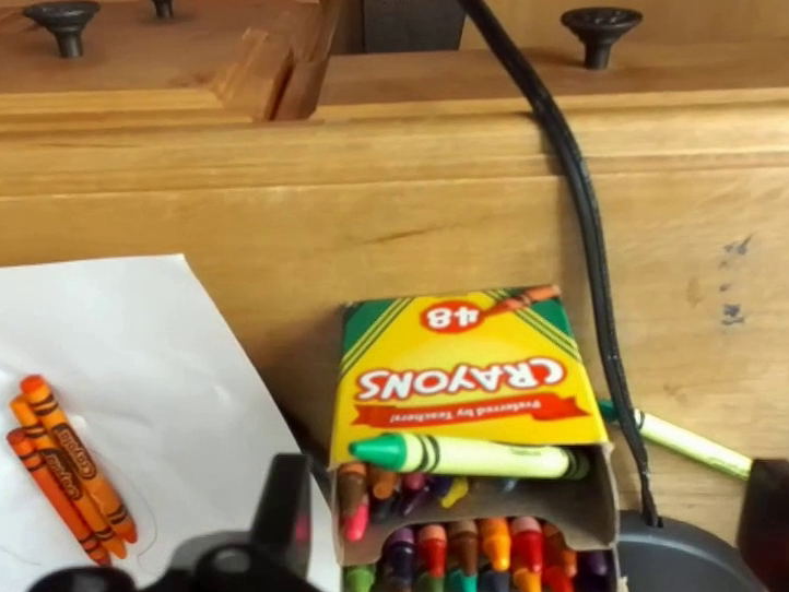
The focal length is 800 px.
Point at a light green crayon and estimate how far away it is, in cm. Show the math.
Position in the image: (469, 456)
Edges: (348, 449), (586, 463)
Size in the image = √((586 − 348)² + (463 − 449)²) = 238 px
True size ≈ 6.4 cm
Depth = focal length × true size ÷ size in the image = 800 × 6.4 ÷ 238 = 21.5 cm
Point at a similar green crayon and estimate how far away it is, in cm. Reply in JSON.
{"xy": [689, 445], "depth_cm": 30.5}
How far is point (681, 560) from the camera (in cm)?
32.2
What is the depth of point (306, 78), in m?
0.349
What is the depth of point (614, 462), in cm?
32.1
